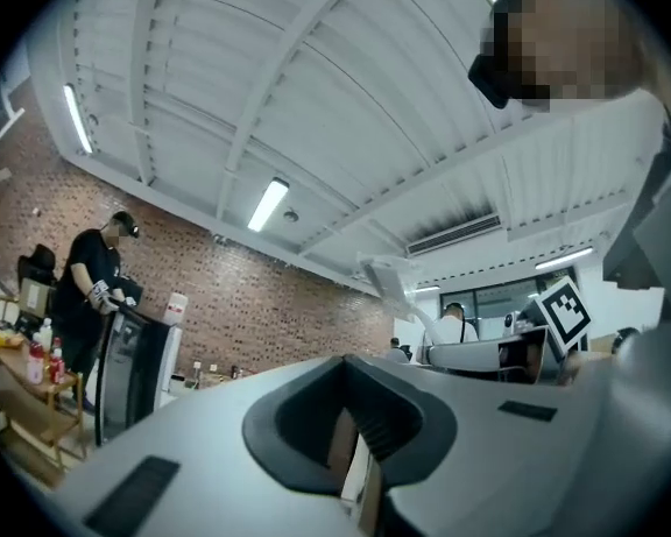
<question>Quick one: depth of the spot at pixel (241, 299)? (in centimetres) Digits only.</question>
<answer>421.3</answer>
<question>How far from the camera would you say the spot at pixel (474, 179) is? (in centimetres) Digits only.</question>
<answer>227.3</answer>
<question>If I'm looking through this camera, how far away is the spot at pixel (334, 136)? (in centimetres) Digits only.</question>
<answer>218.6</answer>
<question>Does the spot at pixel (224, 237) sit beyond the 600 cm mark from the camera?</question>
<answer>No</answer>
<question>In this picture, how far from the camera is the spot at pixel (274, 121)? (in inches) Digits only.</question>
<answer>80.2</answer>
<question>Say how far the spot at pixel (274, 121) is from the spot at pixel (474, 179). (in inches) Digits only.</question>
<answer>129.8</answer>
